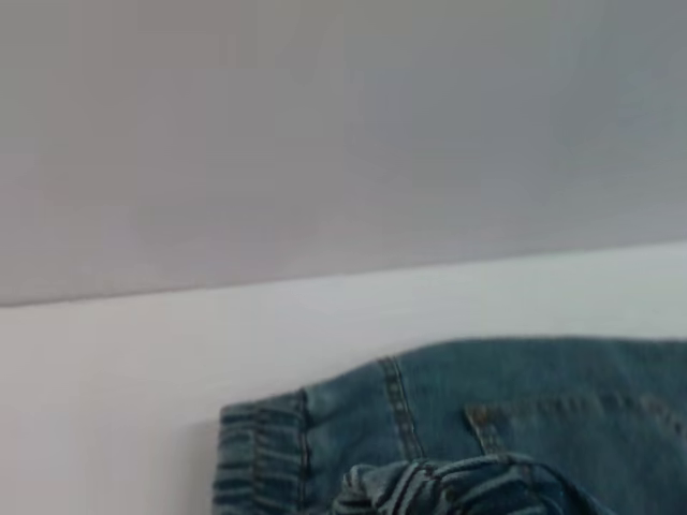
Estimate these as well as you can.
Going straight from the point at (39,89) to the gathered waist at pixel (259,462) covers 203 millimeters.
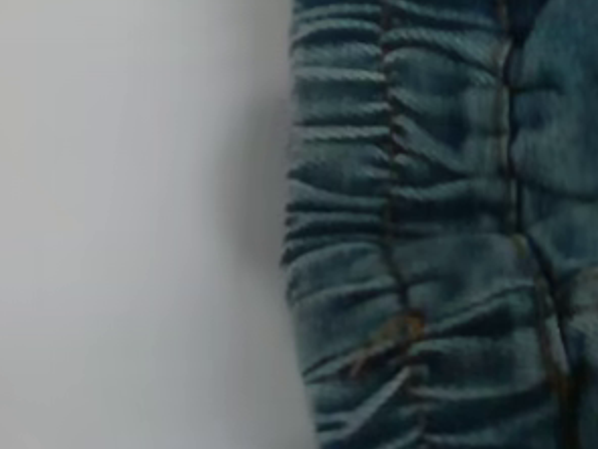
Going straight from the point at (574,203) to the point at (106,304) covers 94 millimeters.
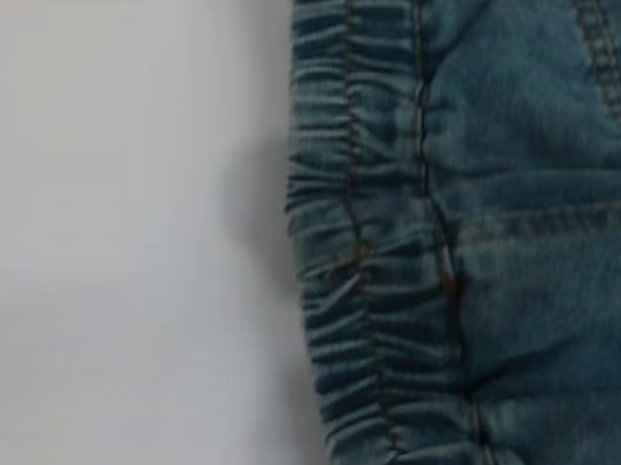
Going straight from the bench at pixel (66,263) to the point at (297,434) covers 95 millimeters.
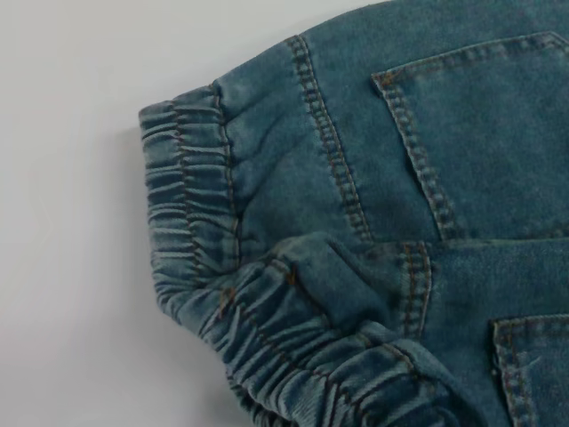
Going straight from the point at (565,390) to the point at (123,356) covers 209 millimeters.
